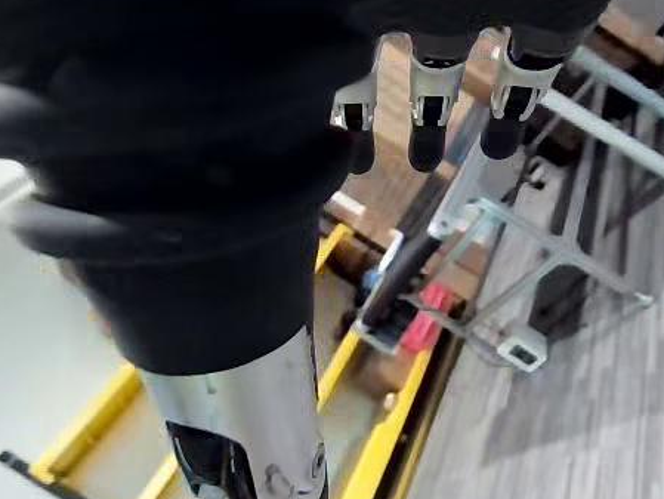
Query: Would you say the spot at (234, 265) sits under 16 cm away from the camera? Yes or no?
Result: Yes.
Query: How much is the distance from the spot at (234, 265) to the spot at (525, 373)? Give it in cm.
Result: I get 177.1 cm.
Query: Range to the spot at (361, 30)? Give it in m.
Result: Roughly 0.063 m.
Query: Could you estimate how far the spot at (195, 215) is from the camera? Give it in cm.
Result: Close to 7.1 cm.
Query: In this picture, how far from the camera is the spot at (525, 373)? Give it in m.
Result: The depth is 1.616 m.
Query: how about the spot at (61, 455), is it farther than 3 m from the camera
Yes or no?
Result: No.
